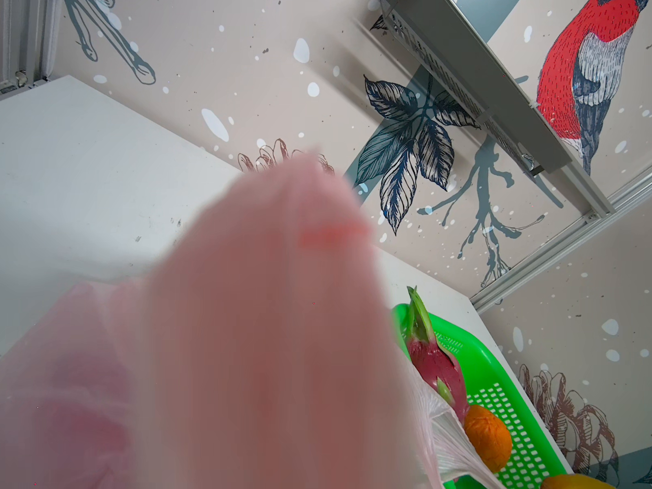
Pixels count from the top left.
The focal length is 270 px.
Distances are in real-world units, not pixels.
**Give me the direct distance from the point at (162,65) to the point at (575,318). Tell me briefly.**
~1079 millimeters

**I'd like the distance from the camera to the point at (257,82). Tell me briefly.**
I'd estimate 493 millimeters.

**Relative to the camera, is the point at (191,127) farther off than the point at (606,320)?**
nope

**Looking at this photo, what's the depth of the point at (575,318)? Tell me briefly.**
742 millimeters from the camera.

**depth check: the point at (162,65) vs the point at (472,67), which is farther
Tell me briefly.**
The point at (162,65) is more distant.

